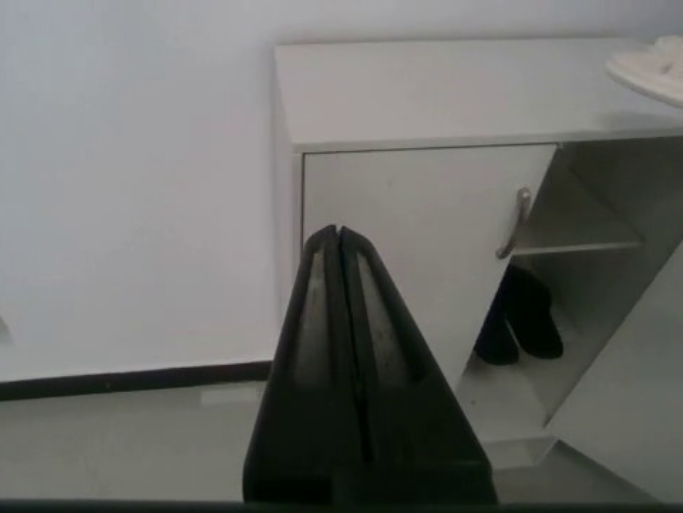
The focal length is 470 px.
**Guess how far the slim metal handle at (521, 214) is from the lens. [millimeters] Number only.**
521

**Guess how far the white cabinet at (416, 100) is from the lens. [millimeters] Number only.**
506

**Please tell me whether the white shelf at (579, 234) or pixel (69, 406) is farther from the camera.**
pixel (69, 406)

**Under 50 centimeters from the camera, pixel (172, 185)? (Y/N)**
N

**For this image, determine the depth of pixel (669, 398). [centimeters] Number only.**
75.5

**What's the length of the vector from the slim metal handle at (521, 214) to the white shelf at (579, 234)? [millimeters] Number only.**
236

